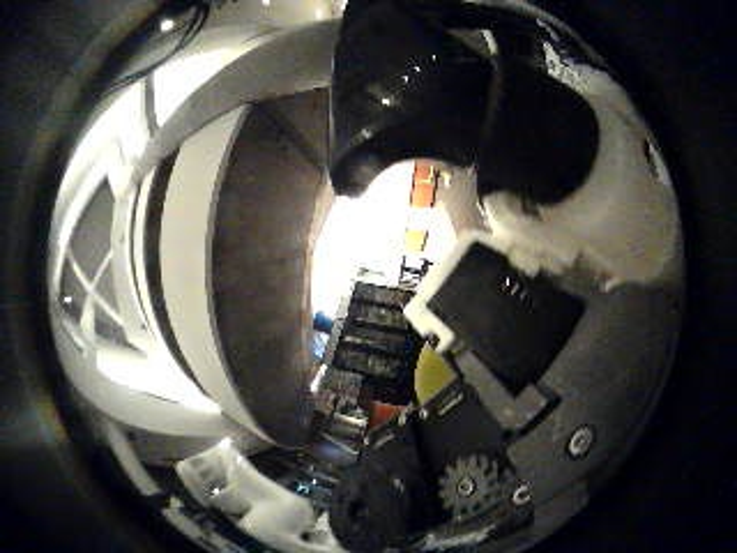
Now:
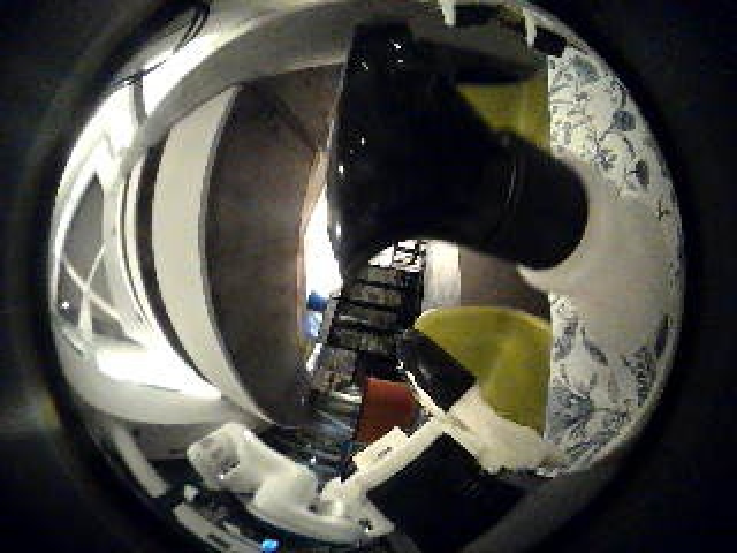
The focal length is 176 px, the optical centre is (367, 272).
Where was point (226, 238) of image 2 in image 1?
[233, 254]
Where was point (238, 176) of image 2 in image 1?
[247, 192]
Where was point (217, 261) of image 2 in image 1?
[223, 276]
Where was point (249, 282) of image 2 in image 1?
[255, 299]
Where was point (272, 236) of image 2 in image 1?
[280, 254]
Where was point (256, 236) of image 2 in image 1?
[263, 253]
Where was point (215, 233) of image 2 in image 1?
[222, 248]
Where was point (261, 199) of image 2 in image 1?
[269, 216]
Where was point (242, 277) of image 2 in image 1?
[248, 294]
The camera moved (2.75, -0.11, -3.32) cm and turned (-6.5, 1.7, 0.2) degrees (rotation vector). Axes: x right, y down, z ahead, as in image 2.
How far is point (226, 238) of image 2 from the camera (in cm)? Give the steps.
In image 1: (233, 254)
Lens distortion: too large to triangulate
Estimated depth ~ 121.5 cm
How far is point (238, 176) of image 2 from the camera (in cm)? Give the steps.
In image 1: (247, 192)
Lens distortion: too large to triangulate
Estimated depth ~ 112.4 cm
